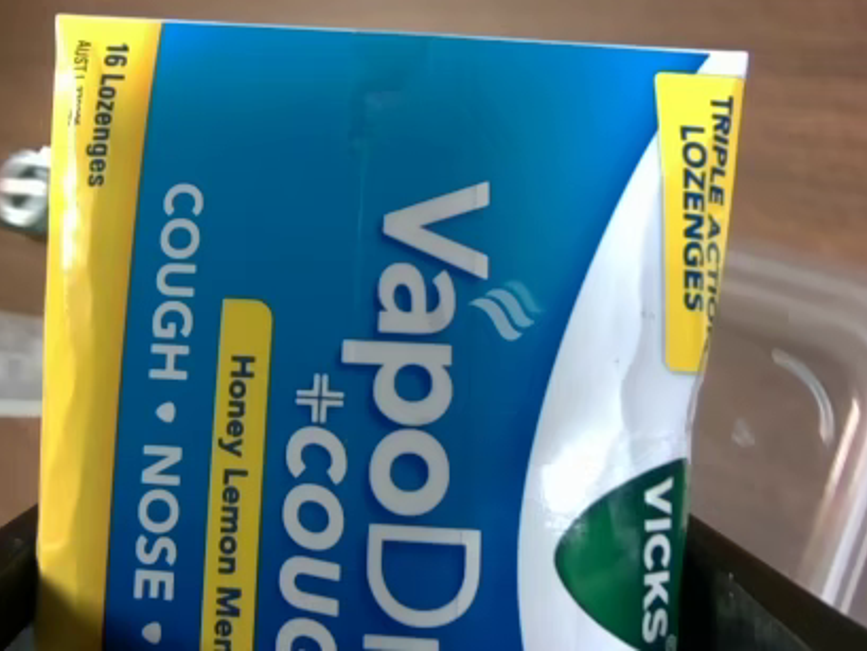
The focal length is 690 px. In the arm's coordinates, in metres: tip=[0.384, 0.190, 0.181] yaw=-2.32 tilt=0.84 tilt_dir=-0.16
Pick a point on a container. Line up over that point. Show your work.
Container: pixel (832, 399)
Where the gripper would land: (373, 519)
Gap right in the image ≈ 0.060 m
Gap up in the image ≈ 0.024 m
Image right, in the arm's axes = (cos(yaw), sin(yaw)) = (cos(-2.32), sin(-2.32)) = (-0.681, -0.732)
Image up, in the arm's axes = (-sin(yaw), cos(yaw)) = (0.732, -0.681)
Move = gap right · image right + gap up · image up = 0.060 · (-0.681, -0.732) + 0.024 · (0.732, -0.681) = (-0.023, -0.060) m
Goal = tip + move = (0.384, 0.190) + (-0.023, -0.060) = (0.361, 0.130) m
Length of the move = √((-0.023)² + (-0.060)²) = 0.064 m
Lined up before moving (within 0.02 m)? 0.064 ≥ 0.02, so no
